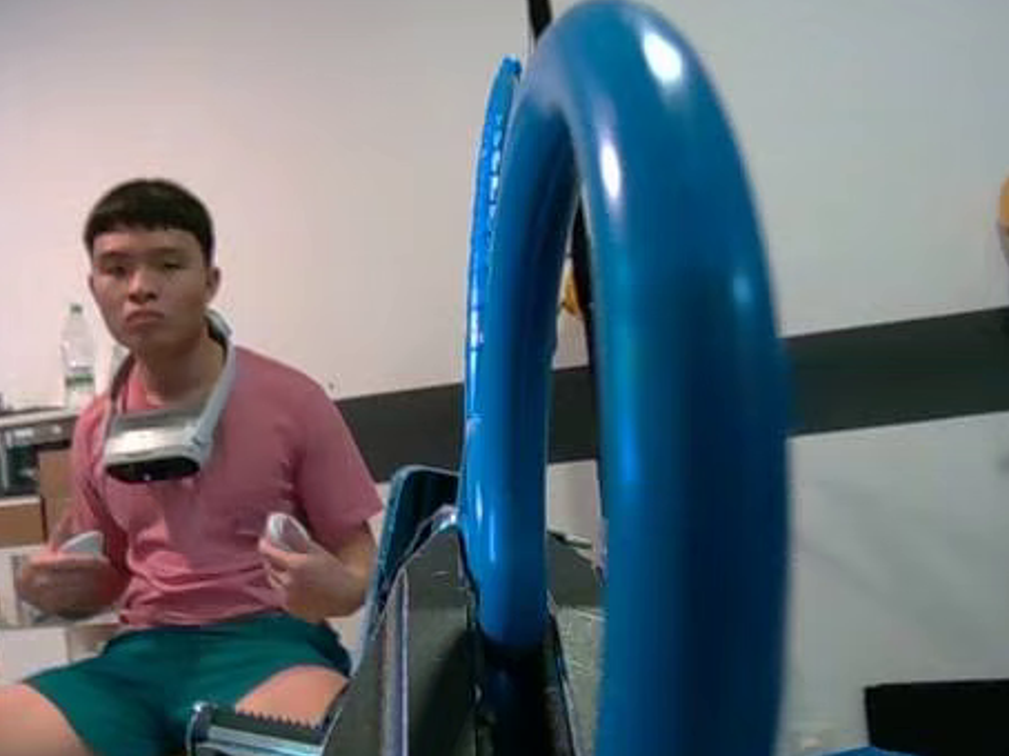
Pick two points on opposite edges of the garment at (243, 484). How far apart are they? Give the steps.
Physical size ≈ 38.2 cm
Edge pixels: (104, 533), (354, 446)
Size in the image = √((354 − 104)² + (533 − 446)²) = 265 px
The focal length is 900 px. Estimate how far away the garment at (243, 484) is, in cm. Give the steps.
Distance from the camera = focal length × physical size / size in the image = 900 × 38.2 / 265 = 129.7 cm
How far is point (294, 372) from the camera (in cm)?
126.5
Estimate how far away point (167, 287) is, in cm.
112.8
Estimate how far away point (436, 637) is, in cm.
7.3
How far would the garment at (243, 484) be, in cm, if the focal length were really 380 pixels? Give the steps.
Distance from the camera = focal length × physical size / size in the image = 380 × 38.2 / 265 = 54.8 cm
